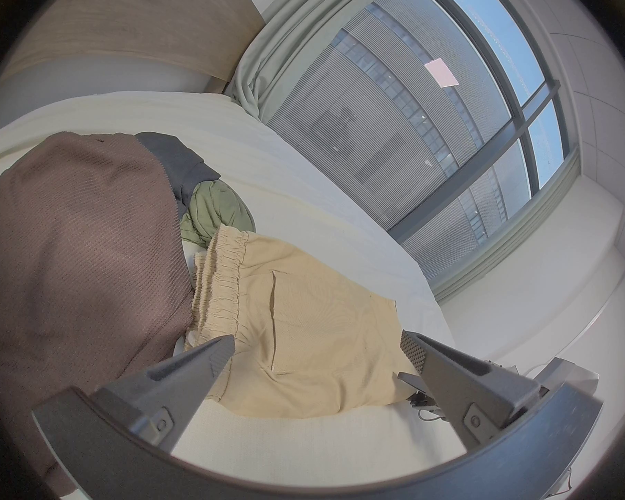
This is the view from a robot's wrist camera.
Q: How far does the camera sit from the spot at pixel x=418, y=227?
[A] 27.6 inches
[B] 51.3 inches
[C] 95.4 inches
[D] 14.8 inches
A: B
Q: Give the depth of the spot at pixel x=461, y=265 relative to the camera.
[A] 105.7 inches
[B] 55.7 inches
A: B
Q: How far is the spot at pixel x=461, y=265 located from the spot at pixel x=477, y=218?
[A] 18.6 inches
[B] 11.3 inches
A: A
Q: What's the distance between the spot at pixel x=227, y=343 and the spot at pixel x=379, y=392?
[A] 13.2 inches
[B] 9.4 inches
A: B
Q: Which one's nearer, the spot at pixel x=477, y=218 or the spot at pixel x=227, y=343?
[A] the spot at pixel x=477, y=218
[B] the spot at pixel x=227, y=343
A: B
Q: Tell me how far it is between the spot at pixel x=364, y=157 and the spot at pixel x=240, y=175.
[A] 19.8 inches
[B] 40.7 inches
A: B
